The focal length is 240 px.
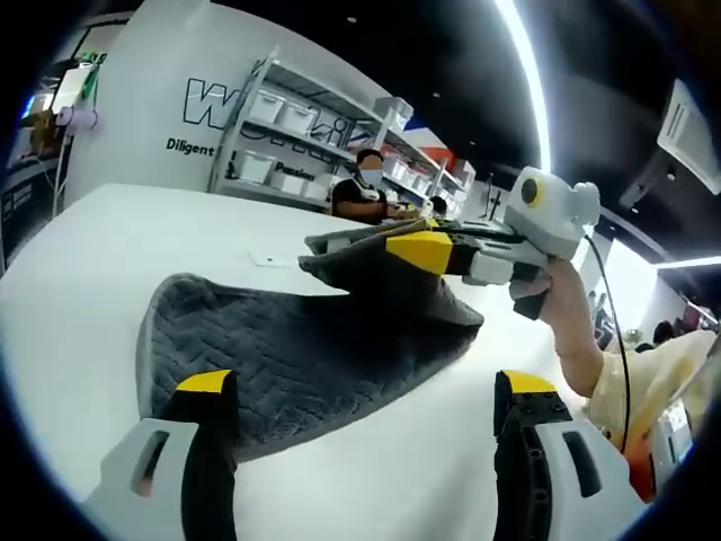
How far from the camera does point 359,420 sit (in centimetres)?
15.8

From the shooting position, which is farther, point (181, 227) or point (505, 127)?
point (505, 127)

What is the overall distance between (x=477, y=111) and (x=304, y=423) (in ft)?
13.04

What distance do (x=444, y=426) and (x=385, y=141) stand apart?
3.65m

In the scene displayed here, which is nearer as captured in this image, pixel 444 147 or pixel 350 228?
pixel 350 228

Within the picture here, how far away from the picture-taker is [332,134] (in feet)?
8.83

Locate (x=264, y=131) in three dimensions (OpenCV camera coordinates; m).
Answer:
(-1.060, -1.468, 2.047)

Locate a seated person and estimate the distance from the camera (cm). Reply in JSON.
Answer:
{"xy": [361, 192], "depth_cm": 174.3}

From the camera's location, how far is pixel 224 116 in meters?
1.71

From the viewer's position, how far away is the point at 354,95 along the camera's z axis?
255.0cm

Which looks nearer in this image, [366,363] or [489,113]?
[366,363]

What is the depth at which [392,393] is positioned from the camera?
19.0 cm

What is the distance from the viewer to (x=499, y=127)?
2912 millimetres

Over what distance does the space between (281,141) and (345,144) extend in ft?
2.97

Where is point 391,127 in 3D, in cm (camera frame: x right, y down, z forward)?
(32.4, -173.1, 252.1)

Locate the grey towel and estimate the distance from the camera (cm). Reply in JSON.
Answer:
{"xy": [303, 355], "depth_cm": 18.3}

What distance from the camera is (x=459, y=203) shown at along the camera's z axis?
5.02 metres

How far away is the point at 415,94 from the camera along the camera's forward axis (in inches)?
110.53

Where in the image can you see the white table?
(101, 259)

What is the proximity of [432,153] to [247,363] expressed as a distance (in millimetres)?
5103
